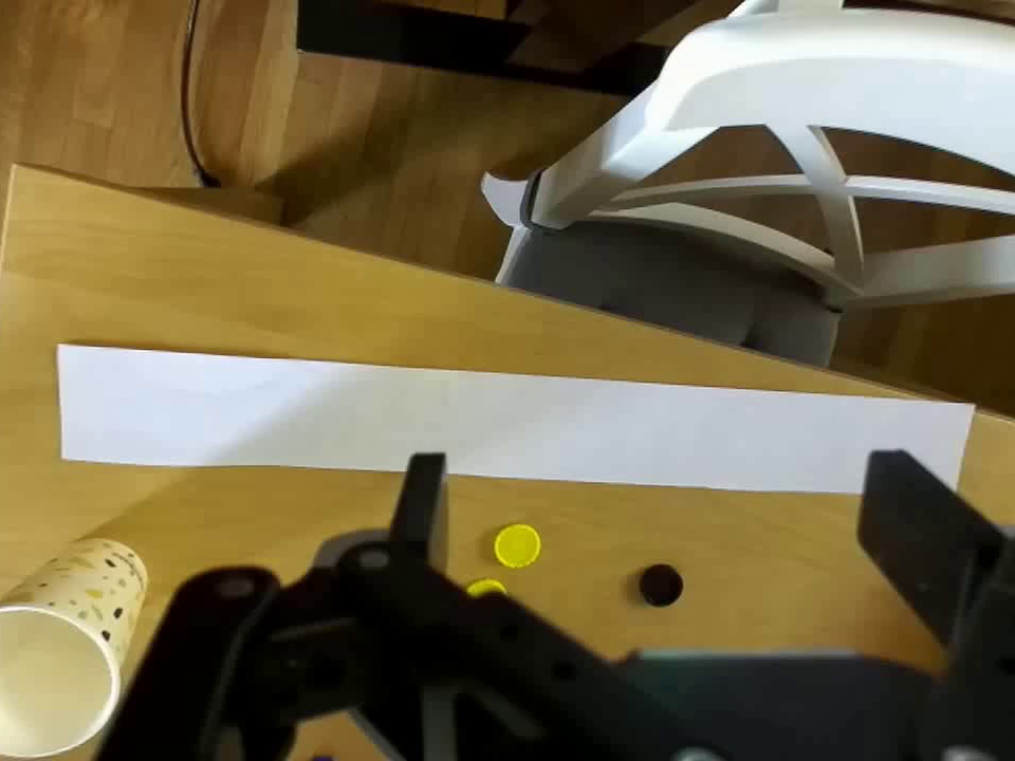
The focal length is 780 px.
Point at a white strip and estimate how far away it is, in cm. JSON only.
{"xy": [163, 408], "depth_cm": 49.0}
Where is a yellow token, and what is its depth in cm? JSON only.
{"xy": [515, 540], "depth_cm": 54.8}
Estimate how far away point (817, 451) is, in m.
0.571
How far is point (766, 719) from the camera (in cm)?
8.6
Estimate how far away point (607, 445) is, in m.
0.544
